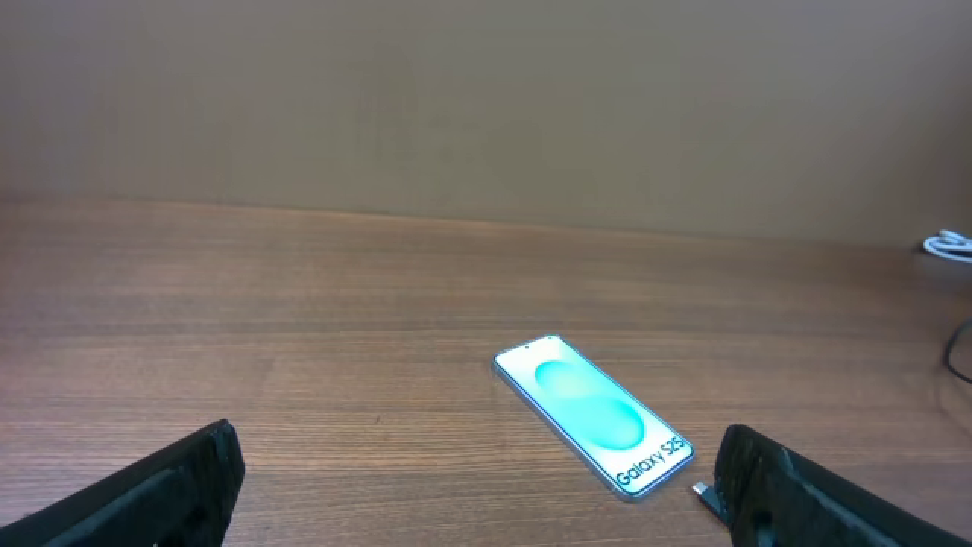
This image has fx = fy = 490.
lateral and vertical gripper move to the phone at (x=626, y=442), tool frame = Right: 0.093 m / down: 0.172 m.
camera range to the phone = 0.326 m.
